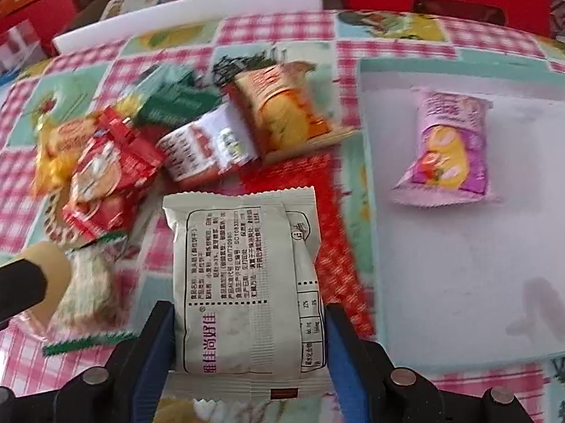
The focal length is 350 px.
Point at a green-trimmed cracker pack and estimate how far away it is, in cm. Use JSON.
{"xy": [88, 300], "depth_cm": 18.9}
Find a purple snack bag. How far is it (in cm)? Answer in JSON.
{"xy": [446, 153], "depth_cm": 17.4}
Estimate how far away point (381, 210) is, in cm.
20.4
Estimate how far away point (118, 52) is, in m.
0.37
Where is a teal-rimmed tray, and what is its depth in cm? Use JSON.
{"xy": [489, 339], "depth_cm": 14.6}
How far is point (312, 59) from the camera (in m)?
0.30
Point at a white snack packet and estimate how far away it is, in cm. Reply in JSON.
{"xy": [248, 277], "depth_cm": 11.7}
